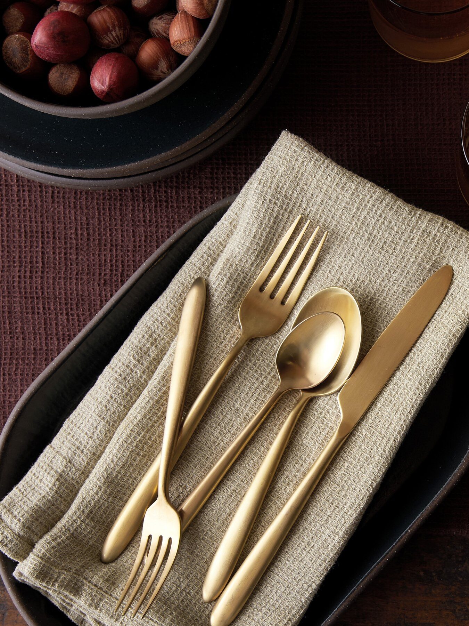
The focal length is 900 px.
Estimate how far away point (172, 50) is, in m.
0.459
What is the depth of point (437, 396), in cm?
50.4
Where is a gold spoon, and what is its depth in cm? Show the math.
Location: (282, 439)
Opposite edges: (207, 600), (352, 297)
Span in the image = √((352 − 207)² + (600 − 297)²) = 336 px
Physical span ≈ 17.3 cm
Distance from the camera = focal length × physical span ÷ span in the image = 900 × 17.3 ÷ 336 = 46.3 cm
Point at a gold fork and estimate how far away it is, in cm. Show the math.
Location: (251, 325)
Opposite edges: (103, 561), (318, 228)
Span in the image = √((318 − 103)² + (561 − 228)²) = 396 px
Physical span ≈ 20.8 cm
Distance from the camera = focal length × physical span ÷ span in the image = 900 × 20.8 ÷ 396 = 47.3 cm
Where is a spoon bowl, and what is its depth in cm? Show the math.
Location: (310, 350)
Opposite edges: (284, 388), (336, 313)
Span in the image = √((336 − 284)² + (388 − 313)²) = 91 px
Physical span ≈ 4.8 cm
Distance from the camera = focal length × physical span ÷ span in the image = 900 × 4.8 ÷ 91 = 47.5 cm
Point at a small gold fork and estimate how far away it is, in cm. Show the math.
Location: (162, 508)
Opposite edges: (142, 616), (199, 278)
Span in the image = √((199 − 142)² + (616 − 278)²) = 343 px
Physical span ≈ 17.3 cm
Distance from the camera = focal length × physical span ÷ span in the image = 900 × 17.3 ÷ 343 = 45.4 cm
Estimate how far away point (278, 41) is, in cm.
47.6
